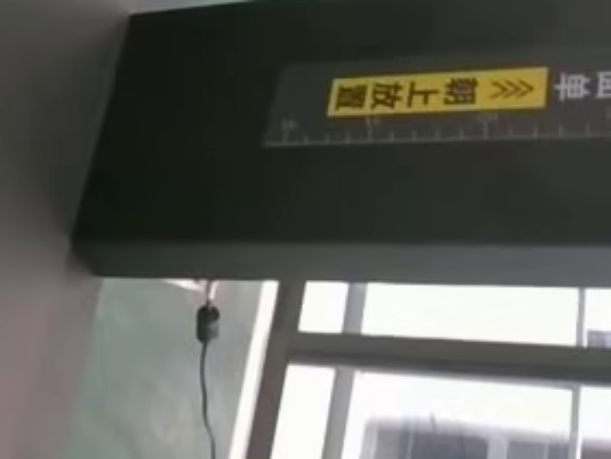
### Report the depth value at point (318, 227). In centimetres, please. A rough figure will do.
43

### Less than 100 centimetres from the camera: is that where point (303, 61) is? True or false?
true

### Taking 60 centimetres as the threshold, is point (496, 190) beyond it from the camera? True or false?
false

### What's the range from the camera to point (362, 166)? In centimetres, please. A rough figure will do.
44

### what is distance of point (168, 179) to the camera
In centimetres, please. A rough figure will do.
46

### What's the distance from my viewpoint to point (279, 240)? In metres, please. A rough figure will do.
0.43

